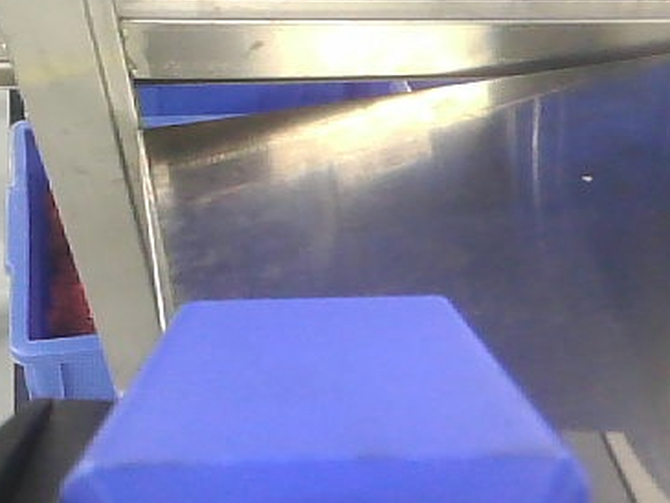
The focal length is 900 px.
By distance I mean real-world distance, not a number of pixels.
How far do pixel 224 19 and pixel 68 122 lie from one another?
4.41 inches

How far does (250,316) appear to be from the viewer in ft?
0.406

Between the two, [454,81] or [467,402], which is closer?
[467,402]

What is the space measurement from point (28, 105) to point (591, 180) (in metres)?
0.332

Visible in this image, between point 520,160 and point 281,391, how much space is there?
48.0 centimetres

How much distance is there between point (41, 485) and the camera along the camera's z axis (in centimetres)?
9.5

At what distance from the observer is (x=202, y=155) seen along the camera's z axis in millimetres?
553

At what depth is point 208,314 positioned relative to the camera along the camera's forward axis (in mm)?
124

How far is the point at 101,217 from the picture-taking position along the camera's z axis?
1.972ft

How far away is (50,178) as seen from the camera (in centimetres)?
57.2

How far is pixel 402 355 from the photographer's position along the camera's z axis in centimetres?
10.5

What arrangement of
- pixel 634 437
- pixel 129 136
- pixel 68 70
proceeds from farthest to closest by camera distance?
pixel 129 136
pixel 68 70
pixel 634 437

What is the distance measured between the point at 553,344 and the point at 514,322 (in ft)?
0.072

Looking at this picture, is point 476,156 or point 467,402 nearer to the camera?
point 467,402

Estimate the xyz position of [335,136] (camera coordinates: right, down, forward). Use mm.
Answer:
(0, -71, 569)

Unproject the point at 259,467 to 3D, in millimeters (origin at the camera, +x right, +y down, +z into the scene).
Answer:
(-6, 18, 73)

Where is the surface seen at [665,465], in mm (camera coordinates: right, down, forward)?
(144, 94, 400)

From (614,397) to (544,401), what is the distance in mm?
33

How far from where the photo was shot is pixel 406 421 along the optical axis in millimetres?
83

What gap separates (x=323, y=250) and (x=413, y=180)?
8.0 centimetres

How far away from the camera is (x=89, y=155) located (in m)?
0.565

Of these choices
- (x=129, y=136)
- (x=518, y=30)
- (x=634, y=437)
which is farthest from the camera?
(x=518, y=30)

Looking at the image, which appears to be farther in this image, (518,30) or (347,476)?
(518,30)
